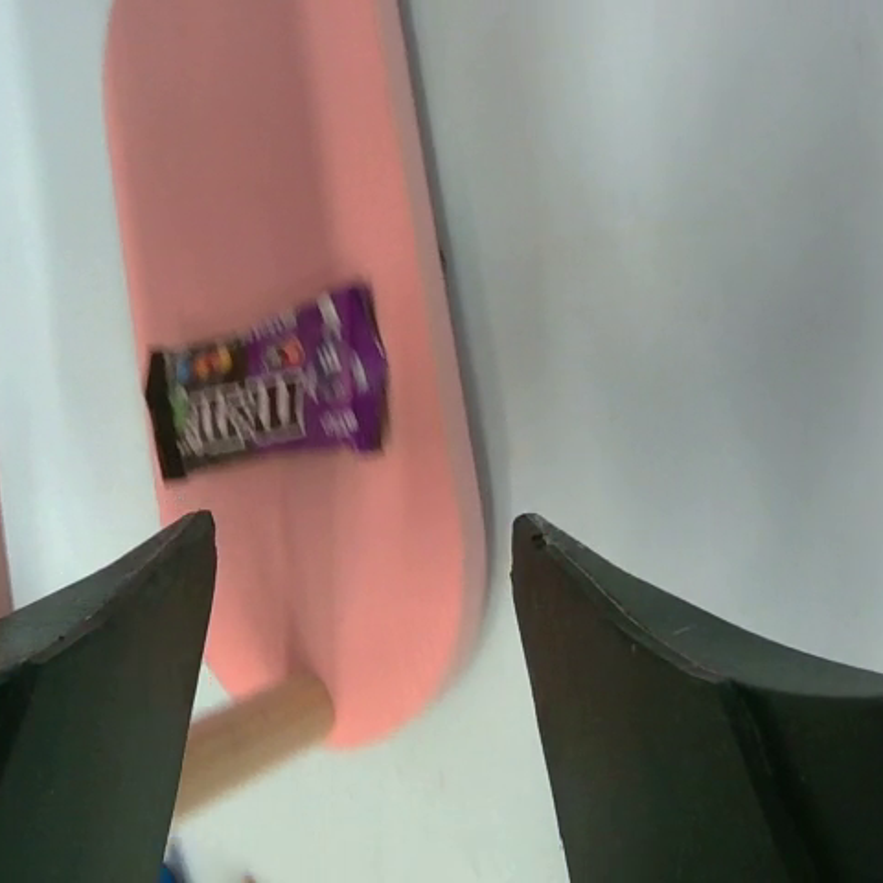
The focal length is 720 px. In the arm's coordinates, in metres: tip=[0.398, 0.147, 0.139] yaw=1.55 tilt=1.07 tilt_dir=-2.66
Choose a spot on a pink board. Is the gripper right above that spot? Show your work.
Pink board: pixel (262, 118)
Spot straight below the gripper: (599, 492)
Gap right in the picture ≈ -0.125 m
Gap up in the picture ≈ 0.149 m
Picture right, in the arm's axes = (cos(yaw), sin(yaw)) = (cos(1.55), sin(1.55)) = (0.021, 1.000)
Picture up, in the arm's axes = (-sin(yaw), cos(yaw)) = (-1.000, 0.021)
Move = gap right * picture right + gap up * picture up = -0.125 * (0.021, 1.000) + 0.149 * (-1.000, 0.021) = (-0.152, -0.122) m
New position = tip + move = (0.398, 0.147) + (-0.152, -0.122) = (0.246, 0.025) m
Length of the move = sqrt((-0.152)^2 + (-0.122)^2) = 0.195 m
Lined up (within 0.02 m)? 0.195 >= 0.02, so no
